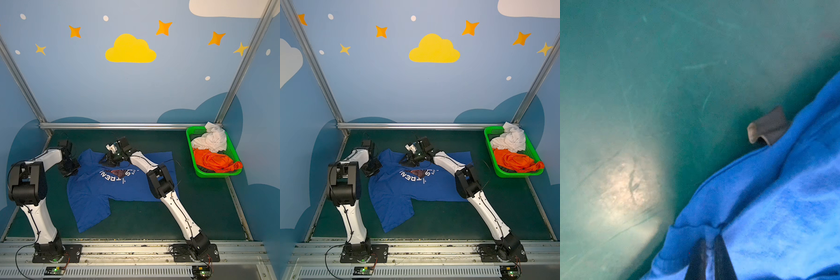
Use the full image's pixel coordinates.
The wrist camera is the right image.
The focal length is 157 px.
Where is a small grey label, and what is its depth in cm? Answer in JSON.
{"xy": [767, 128], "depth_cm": 7.7}
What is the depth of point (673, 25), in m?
0.067
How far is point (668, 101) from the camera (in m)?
0.076
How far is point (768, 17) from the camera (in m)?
0.071
